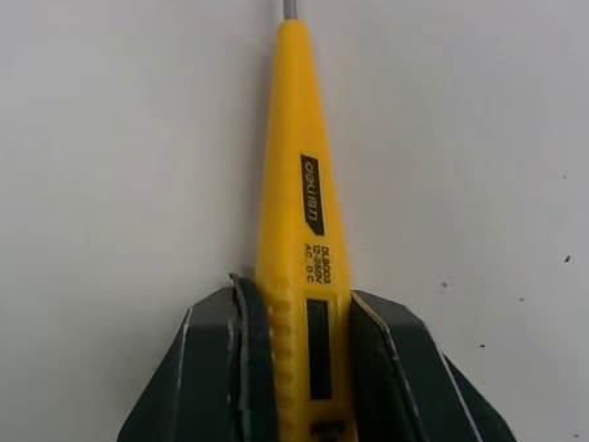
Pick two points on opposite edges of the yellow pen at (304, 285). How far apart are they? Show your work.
True span ≈ 1.8 cm
Edges: (257, 289), (349, 283)
Span in the image = √((349 - 257)² + (289 - 283)²) = 92 px
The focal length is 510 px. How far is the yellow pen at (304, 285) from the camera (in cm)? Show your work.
Distance from the camera = focal length · true span / span in the image = 510 · 1.8 / 92 = 10.0 cm
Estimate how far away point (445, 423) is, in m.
0.061
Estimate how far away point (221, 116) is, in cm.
10.7
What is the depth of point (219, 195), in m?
0.102
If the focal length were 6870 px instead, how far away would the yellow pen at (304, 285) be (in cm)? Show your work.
Distance from the camera = focal length · true span / span in the image = 6870 · 1.8 / 92 = 134.4 cm
